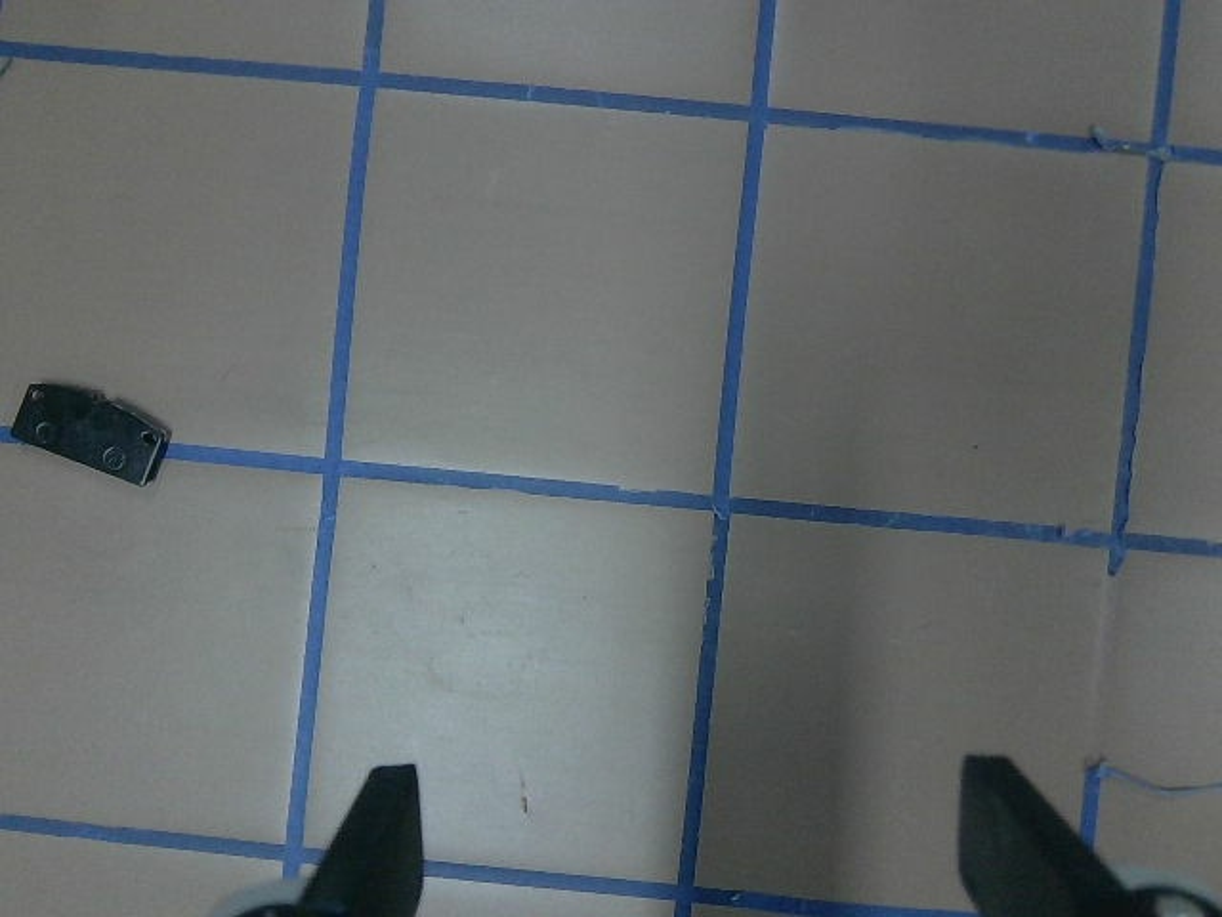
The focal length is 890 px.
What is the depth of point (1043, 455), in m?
0.540
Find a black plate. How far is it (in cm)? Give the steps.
Position in the image: (88, 436)
Edge pixels: (21, 402), (166, 456)
Size in pixels = sqrt((166 - 21)**2 + (456 - 402)**2) = 155 px
Physical size ~ 9.2 cm
Distance from the camera = focal length * physical size / size in pixels = 890 * 9.2 / 155 = 52.8 cm
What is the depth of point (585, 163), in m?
0.543
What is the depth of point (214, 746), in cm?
54.3
